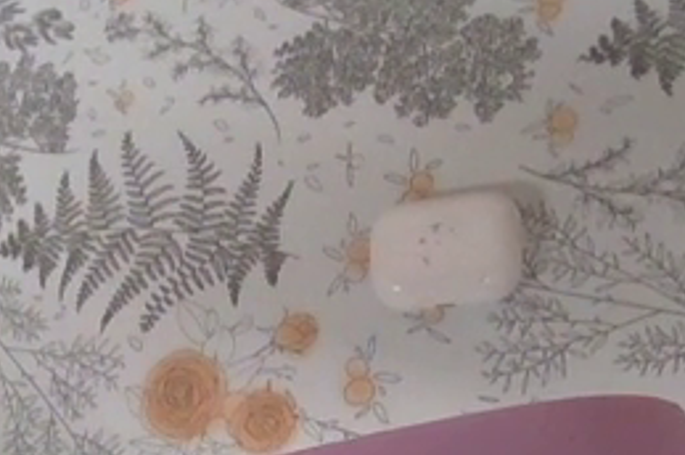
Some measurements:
Suppose I mirror this picture across its vertical axis. Would the smaller case at [448, 247] then appear on the right or left? left
Compared with panning left, does panning the camera right carry less or more chance of the smaller case at [448, 247] blocking the middle of the view? more
